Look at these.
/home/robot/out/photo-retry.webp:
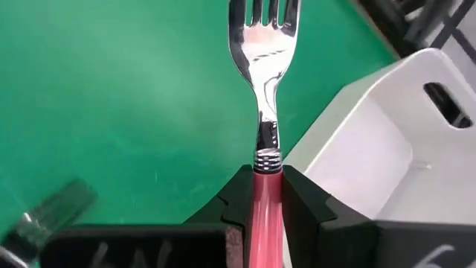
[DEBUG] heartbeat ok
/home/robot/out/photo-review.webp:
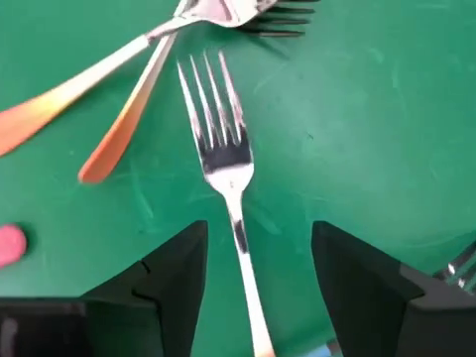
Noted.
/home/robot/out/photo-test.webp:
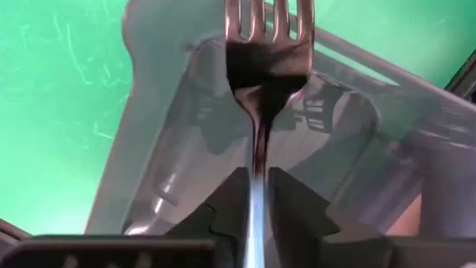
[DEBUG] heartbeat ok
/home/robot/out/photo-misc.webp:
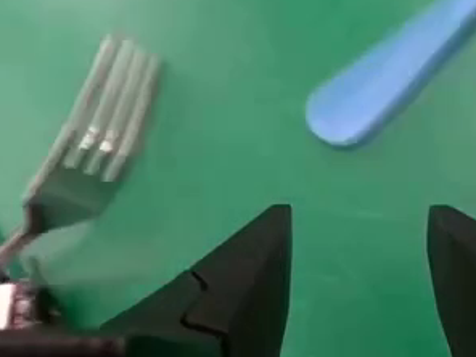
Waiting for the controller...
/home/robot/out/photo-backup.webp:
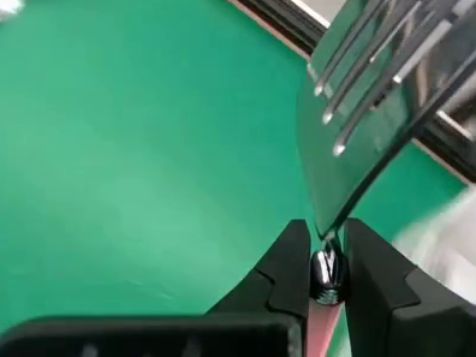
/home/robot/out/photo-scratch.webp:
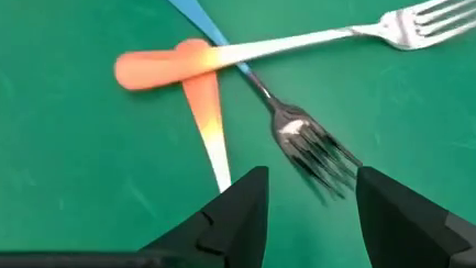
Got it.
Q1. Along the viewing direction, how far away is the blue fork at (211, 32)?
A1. 19.5 cm.

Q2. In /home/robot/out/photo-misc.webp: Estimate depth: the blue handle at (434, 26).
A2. 13.8 cm.

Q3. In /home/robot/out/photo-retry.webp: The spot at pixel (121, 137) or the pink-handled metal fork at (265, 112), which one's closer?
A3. The pink-handled metal fork at (265, 112).

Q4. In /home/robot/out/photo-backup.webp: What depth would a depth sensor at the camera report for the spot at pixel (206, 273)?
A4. 26.0 cm.

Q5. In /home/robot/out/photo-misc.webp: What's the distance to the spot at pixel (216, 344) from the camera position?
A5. 5.9 cm.

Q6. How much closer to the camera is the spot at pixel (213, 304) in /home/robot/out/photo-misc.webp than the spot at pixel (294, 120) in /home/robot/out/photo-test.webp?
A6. 10.4 cm.

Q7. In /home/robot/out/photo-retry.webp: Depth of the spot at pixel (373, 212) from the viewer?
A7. 25.0 cm.

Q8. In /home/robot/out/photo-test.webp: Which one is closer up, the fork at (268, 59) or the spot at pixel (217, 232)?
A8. The spot at pixel (217, 232).

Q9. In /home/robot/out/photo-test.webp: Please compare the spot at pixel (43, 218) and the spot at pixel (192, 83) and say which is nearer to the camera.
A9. The spot at pixel (192, 83).

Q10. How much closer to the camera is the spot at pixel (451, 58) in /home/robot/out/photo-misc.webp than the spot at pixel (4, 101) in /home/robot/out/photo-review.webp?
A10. 3.9 cm.

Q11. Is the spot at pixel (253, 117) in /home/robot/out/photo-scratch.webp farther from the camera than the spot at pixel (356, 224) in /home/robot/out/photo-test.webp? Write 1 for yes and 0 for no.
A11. 1

